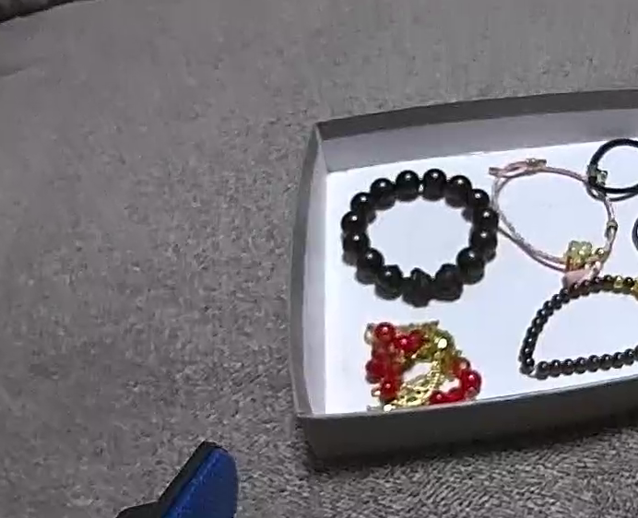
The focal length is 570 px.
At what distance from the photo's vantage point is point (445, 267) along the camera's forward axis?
25.5 cm

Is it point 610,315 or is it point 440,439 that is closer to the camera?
point 440,439

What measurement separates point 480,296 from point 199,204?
178mm

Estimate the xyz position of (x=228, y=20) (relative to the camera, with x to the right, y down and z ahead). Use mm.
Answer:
(-101, -237, 536)

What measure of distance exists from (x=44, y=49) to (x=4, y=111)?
0.135 metres

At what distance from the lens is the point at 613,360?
0.212 meters

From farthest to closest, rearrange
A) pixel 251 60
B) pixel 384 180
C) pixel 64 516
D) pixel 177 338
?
1. pixel 251 60
2. pixel 384 180
3. pixel 177 338
4. pixel 64 516

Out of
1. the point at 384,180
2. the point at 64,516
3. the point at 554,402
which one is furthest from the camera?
the point at 384,180

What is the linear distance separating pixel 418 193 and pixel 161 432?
0.597 feet

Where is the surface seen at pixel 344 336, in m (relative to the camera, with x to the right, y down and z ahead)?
(0.011, 0.035, 0.255)

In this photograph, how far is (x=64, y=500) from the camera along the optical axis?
0.223 meters

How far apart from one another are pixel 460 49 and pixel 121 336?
32.7 cm

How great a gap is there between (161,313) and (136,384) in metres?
0.041

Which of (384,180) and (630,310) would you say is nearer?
(630,310)

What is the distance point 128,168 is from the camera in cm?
38.2

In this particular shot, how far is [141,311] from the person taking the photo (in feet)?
0.949

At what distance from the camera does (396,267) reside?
0.864ft

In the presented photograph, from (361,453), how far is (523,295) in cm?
10.6

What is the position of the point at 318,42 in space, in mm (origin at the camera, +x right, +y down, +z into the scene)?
(-7, -185, 468)

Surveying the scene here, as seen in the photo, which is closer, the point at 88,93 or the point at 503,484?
the point at 503,484

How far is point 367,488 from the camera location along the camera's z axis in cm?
20.4

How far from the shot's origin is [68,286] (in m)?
0.314

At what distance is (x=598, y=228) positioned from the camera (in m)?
0.268
